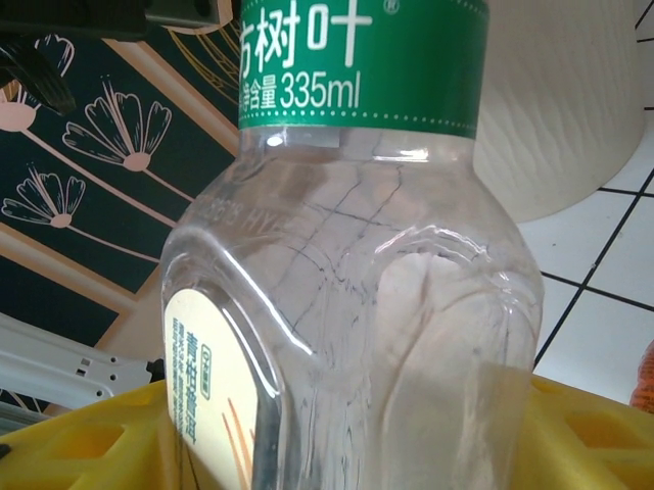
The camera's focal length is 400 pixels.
Prompt: At what distance from the camera does point (402, 79) appear?
Response: 7.0 cm, roughly.

Prompt: closer one? point (606, 46) / point (33, 323)
Response: It looks like point (606, 46) is nearer.

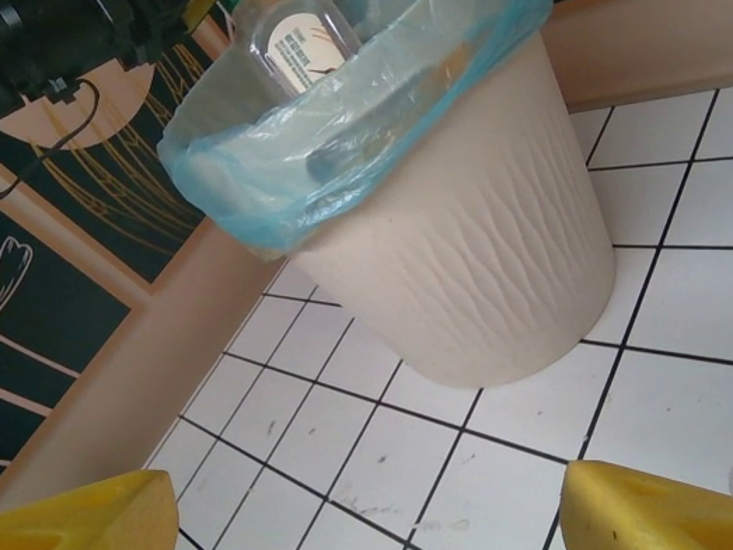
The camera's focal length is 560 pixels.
Prompt: At what distance from the camera does point (145, 521) appear?
Response: 7.9 cm, roughly.

Prompt: closer one? point (104, 281) / point (345, 446)
Response: It looks like point (345, 446) is nearer.

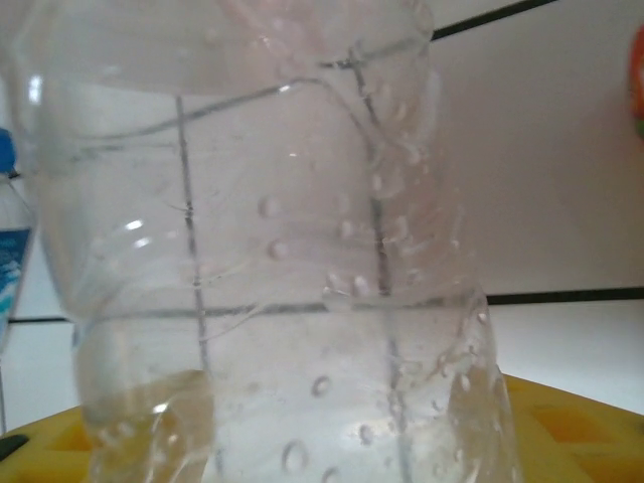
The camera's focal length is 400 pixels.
Prompt: At what distance from the camera does point (415, 290) appear?
Response: 14.9 cm, roughly.

Prompt: closer one? point (404, 422) / point (268, 305)
Response: It looks like point (404, 422) is nearer.

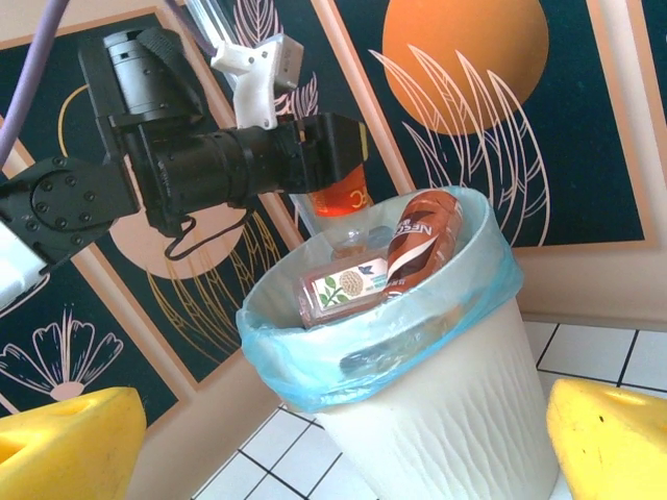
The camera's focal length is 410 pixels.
Prompt: At what distance from the camera does point (31, 248) appear?
Response: 25.6 cm, roughly.

Prompt: closer one? point (600, 184) / point (575, 289)
Response: It looks like point (600, 184) is nearer.

